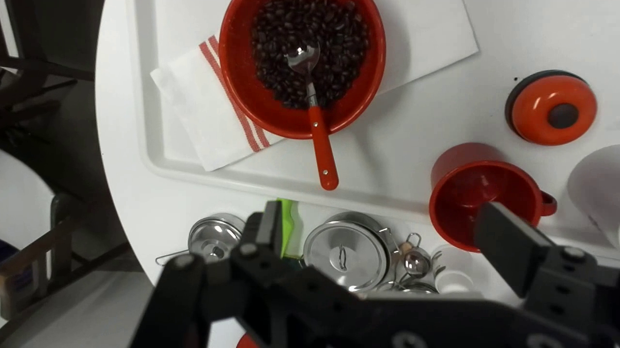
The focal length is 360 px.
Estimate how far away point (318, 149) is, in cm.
32.2
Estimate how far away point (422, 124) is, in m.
0.379
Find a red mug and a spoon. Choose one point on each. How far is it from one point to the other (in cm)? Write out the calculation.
Red mug: at (474, 178), depth: about 37.8 cm
Spoon: at (302, 61), depth: about 37.1 cm
Difference in the image plane: about 22.0 cm
Depth difference = 37.8 - 37.1 = 0.7 cm
Total distance = sqrt(difference in the image plane^2 + depth difference^2) = sqrt(22.0^2 + 0.7^2) = 22.0 cm
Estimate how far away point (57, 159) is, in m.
1.614
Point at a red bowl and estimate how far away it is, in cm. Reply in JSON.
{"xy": [278, 120], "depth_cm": 37.2}
